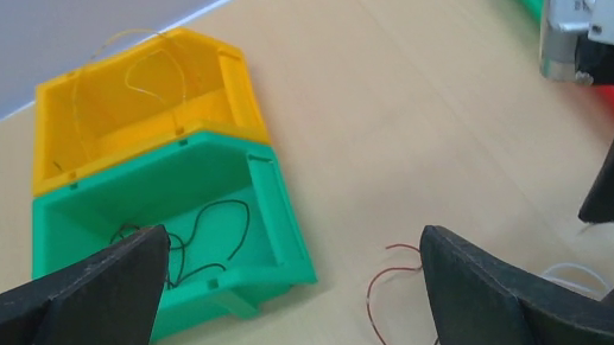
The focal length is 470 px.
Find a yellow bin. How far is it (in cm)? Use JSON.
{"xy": [181, 83], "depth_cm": 43.7}
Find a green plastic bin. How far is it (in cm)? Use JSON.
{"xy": [170, 186], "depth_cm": 36.4}
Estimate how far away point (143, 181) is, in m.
0.350
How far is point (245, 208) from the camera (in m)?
0.387
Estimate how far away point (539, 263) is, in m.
0.320
